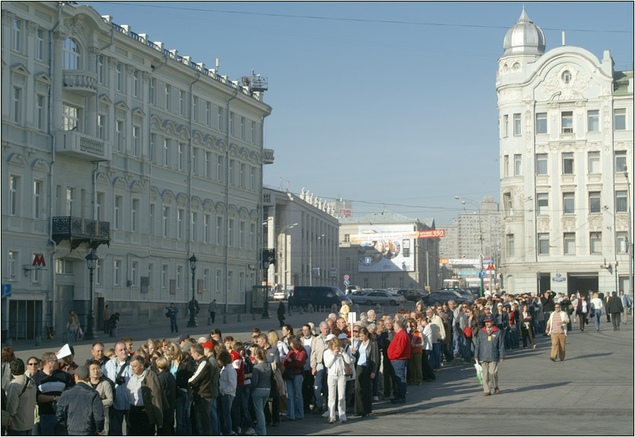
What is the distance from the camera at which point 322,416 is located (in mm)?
17219

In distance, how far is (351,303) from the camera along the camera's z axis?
7294cm

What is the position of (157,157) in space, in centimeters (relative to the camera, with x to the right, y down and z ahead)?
(-896, -338, 5138)

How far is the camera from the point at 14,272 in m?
38.3

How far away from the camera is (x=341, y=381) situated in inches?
642

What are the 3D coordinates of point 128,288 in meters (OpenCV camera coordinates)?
(-9.87, 3.64, 48.16)

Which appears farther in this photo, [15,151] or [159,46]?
[159,46]

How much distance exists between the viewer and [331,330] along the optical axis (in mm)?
18859

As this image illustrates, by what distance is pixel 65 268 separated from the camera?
42.8m

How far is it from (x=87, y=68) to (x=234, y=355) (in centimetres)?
3174

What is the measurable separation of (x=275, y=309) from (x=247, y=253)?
8.20 metres

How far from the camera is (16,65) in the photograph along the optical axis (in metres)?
38.0

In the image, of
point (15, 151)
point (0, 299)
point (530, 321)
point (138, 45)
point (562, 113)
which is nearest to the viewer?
point (0, 299)

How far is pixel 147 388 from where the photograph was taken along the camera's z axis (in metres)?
12.7

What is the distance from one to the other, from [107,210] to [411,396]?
29364mm

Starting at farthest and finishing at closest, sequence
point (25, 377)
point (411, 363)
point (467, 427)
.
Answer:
1. point (411, 363)
2. point (467, 427)
3. point (25, 377)

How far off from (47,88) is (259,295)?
25080 millimetres

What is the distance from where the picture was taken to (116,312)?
4500 cm

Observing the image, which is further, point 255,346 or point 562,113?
point 562,113

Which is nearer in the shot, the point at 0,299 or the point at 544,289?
the point at 0,299

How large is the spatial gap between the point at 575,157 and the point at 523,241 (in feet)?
24.2

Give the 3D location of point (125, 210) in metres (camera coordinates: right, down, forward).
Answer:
(-10.02, -0.42, 48.12)

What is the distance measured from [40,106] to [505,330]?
22.9 meters
